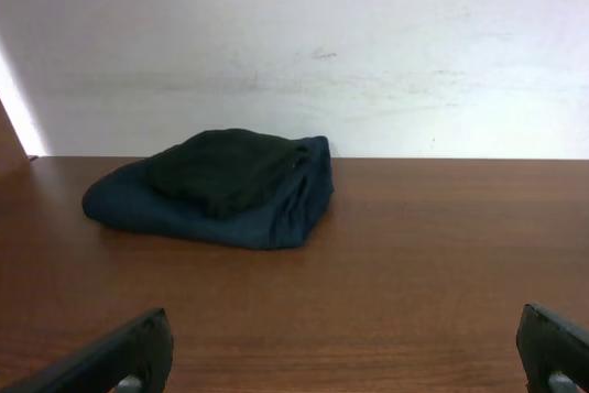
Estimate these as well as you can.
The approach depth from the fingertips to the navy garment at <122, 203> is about 0.293m.
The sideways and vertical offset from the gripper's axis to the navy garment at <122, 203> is 0.258m left and 0.112m down.
